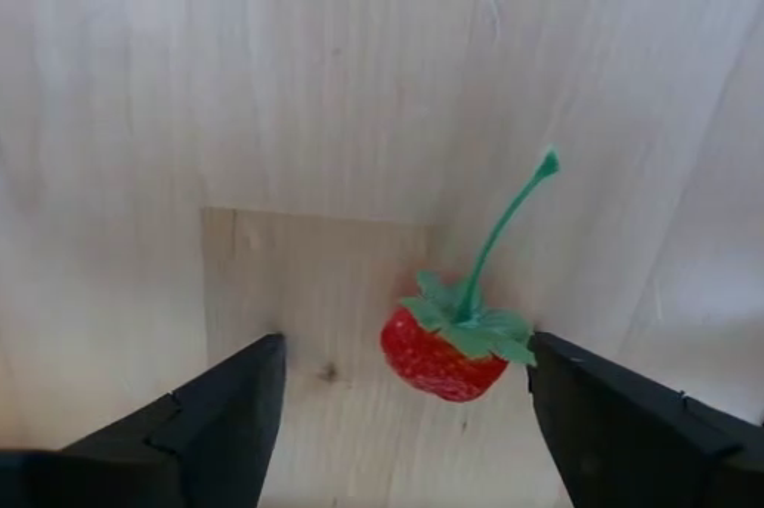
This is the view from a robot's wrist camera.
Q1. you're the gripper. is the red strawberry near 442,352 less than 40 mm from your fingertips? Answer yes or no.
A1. Yes.

